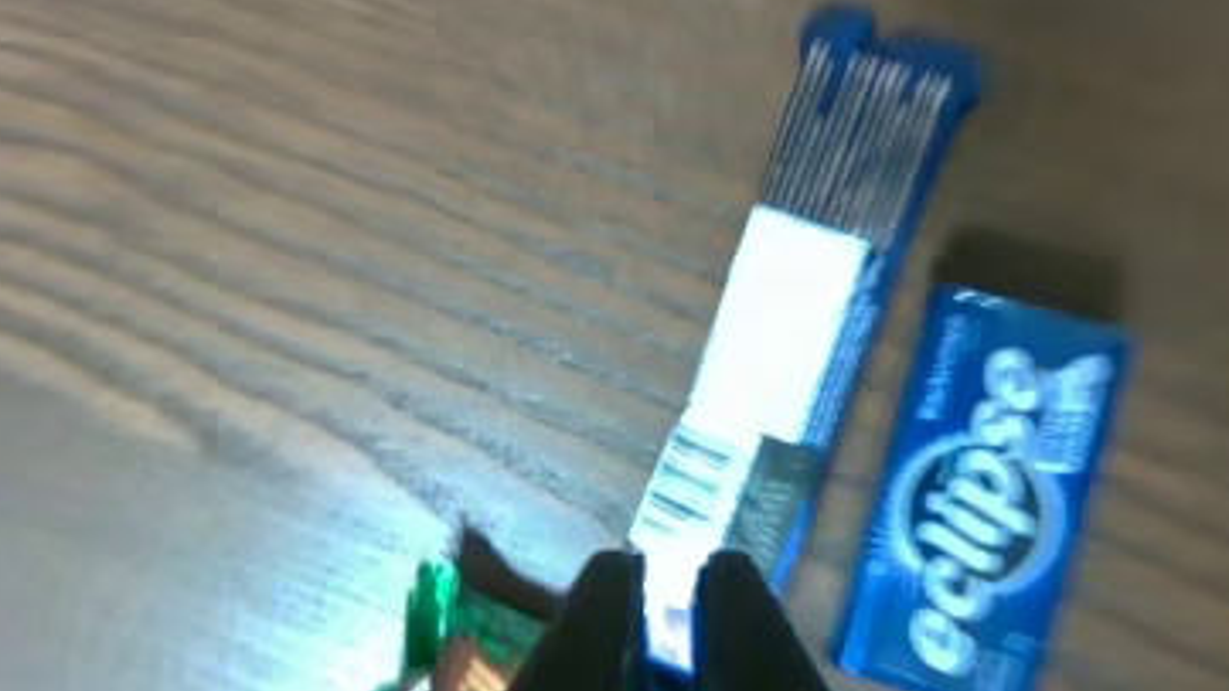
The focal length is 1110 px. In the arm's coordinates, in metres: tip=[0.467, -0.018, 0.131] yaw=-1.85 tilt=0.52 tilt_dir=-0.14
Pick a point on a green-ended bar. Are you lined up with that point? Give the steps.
Green-ended bar: pixel (457, 658)
Going straight down, the gripper lands at: (707, 424)
Offset right in the image: about -0.050 m
Offset up in the image: about -0.049 m
Image right, in the arm's axes = (cos(yaw), sin(yaw)) = (cos(-1.85), sin(-1.85)) = (-0.276, -0.961)
Image up, in the arm's axes = (-sin(yaw), cos(yaw)) = (0.961, -0.276)
Move = offset right * image right + offset up * image up = -0.050 * (-0.276, -0.961) + (-0.049) * (0.961, -0.276) = (-0.033, 0.062) m
Goal = tip + move = (0.467, -0.018) + (-0.033, 0.062) = (0.434, 0.044) m
Length of the move = sqrt((-0.033)^2 + 0.062^2) = 0.070 m
Lined up (within 0.02 m)? 0.070 >= 0.02, so no
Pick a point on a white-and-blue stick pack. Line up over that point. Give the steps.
White-and-blue stick pack: pixel (794, 338)
Going straight down, the gripper lands at: (707, 424)
Offset right in the image: about 0.017 m
Offset up in the image: about 0.017 m
Image right, in the arm's axes = (cos(yaw), sin(yaw)) = (cos(-1.85), sin(-1.85)) = (-0.276, -0.961)
Image up, in the arm's axes = (-sin(yaw), cos(yaw)) = (0.961, -0.276)
Move = offset right * image right + offset up * image up = 0.017 * (-0.276, -0.961) + 0.017 * (0.961, -0.276) = (0.012, -0.021) m
Goal = tip + move = (0.467, -0.018) + (0.012, -0.021) = (0.479, -0.039) m
Length of the move = sqrt(0.012^2 + (-0.021)^2) = 0.024 m
Already lined up (within 0.02 m)? 0.024 >= 0.02, so no
